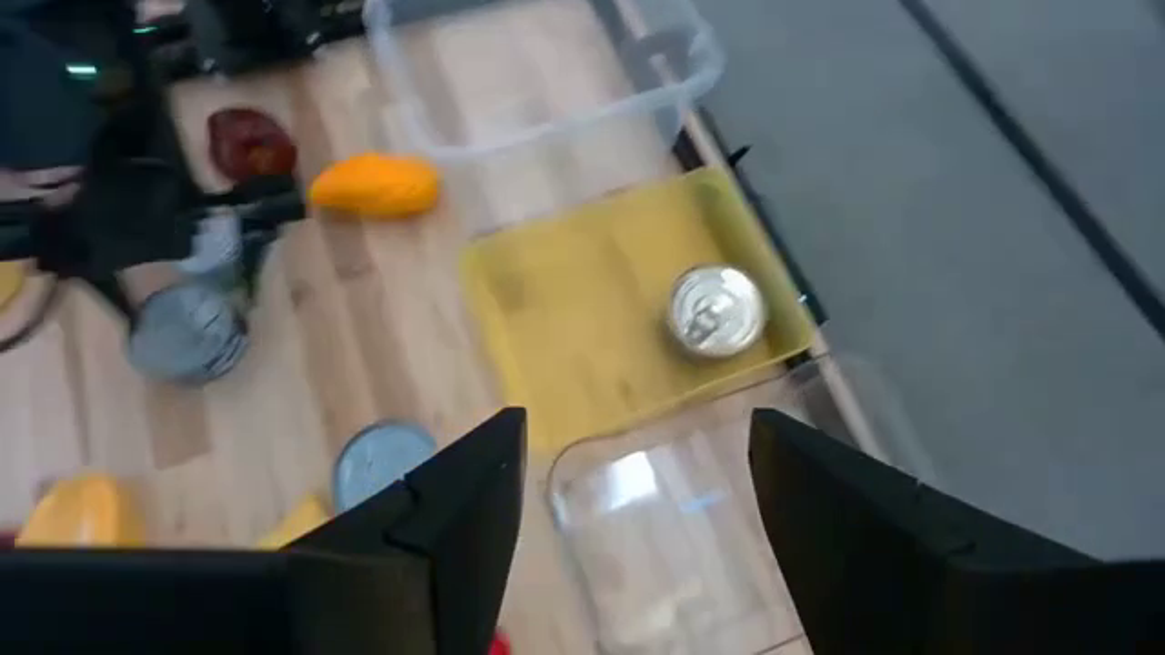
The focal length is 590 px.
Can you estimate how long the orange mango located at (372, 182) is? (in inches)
About 4.5 inches, I think.
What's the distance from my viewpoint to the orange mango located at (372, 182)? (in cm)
That's 54.6 centimetres.
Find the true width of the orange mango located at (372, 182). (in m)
It's about 0.061 metres across.
